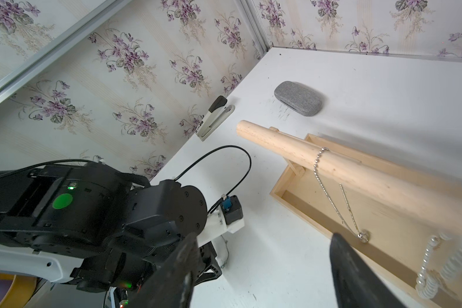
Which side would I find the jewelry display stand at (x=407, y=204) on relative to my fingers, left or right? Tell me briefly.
It's right for the jewelry display stand at (x=407, y=204).
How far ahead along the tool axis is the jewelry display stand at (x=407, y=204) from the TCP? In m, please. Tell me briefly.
0.020 m.
